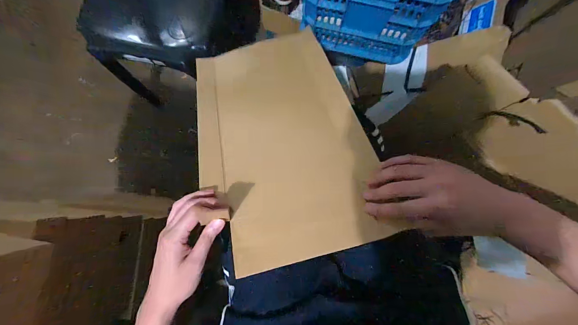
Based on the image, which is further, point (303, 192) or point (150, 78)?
point (150, 78)

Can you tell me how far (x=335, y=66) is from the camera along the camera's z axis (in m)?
1.054

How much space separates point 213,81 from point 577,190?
28.67 inches

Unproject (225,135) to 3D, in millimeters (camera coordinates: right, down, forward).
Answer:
(-121, -52, 483)

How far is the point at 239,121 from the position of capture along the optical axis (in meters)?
0.506

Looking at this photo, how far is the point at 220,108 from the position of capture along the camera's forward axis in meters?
0.521

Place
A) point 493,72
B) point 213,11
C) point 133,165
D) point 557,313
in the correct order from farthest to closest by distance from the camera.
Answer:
1. point 213,11
2. point 133,165
3. point 493,72
4. point 557,313

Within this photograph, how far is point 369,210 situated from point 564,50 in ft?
1.696

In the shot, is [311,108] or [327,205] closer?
[327,205]

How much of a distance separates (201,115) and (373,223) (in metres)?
0.372

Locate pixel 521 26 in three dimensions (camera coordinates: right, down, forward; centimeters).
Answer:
(54.3, -31.8, 59.4)

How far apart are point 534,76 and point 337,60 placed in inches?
25.61

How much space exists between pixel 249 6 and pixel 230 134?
24.72 inches

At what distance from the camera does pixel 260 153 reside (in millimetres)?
465

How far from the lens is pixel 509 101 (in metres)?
0.448

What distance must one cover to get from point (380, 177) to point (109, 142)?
1.825ft

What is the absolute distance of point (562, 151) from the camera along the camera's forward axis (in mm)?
433

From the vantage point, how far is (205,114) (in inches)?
19.90

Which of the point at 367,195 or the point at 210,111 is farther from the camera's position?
the point at 210,111

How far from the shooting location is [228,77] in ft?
1.859

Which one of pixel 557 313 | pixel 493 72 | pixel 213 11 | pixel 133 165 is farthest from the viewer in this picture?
pixel 213 11

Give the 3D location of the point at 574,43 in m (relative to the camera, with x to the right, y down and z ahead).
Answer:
(0.525, -0.218, 0.466)

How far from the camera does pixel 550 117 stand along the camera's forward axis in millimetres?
407
